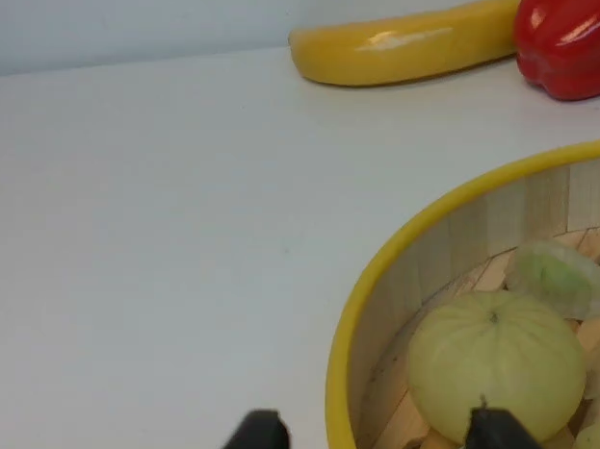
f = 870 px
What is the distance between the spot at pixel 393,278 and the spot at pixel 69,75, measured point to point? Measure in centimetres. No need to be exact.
About 37cm.
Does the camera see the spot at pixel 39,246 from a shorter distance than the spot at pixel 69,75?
Yep.
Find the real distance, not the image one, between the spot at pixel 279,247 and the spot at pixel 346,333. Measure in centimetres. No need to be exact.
About 14cm.
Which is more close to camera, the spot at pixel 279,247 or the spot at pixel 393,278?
The spot at pixel 393,278.
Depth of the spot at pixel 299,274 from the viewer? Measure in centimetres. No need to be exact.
About 38cm.
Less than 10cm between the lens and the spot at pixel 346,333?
Nope.
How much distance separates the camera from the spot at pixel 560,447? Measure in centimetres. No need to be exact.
About 25cm.
